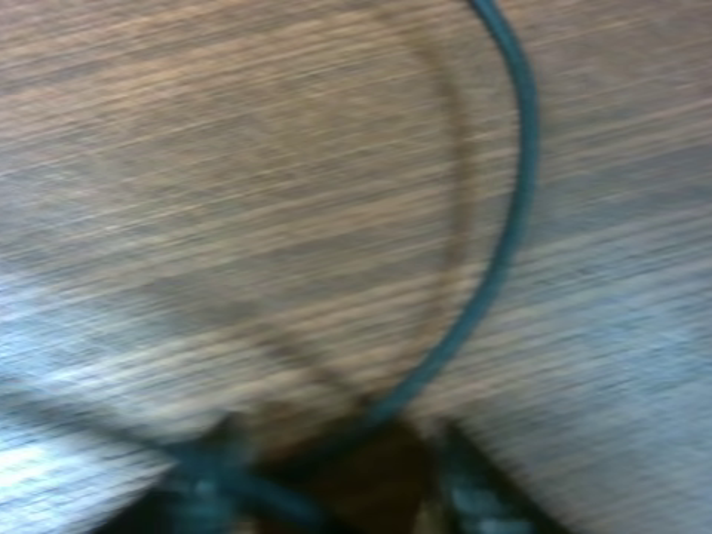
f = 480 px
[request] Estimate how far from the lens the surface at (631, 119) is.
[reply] 12.2 cm
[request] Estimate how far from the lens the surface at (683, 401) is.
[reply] 11.0 cm
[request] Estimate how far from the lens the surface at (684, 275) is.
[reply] 11.5 cm
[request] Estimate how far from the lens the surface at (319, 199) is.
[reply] 11.2 cm
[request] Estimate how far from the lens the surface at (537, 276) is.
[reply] 11.3 cm
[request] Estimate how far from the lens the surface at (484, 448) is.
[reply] 10.5 cm
